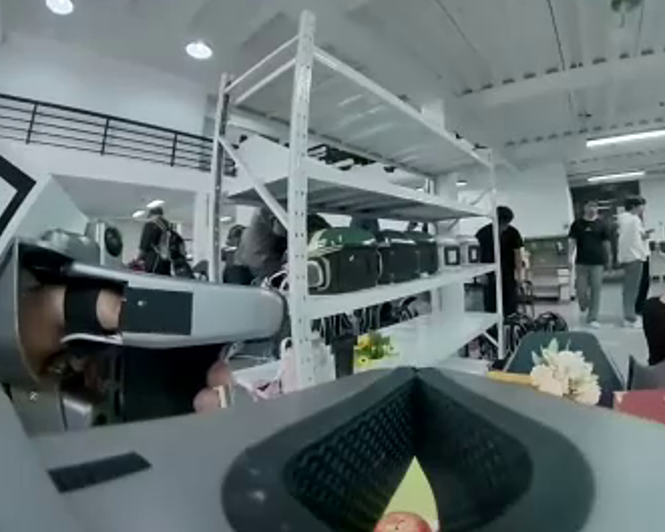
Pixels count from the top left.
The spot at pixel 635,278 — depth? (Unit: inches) About 99.2 inches.
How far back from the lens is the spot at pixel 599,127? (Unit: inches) About 121.4 inches.
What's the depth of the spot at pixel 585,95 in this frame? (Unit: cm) About 236.3 centimetres.
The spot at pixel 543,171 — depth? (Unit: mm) About 4809 millimetres.
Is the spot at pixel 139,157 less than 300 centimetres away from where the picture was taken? No.
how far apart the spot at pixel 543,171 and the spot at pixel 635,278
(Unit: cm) About 315.6 centimetres.
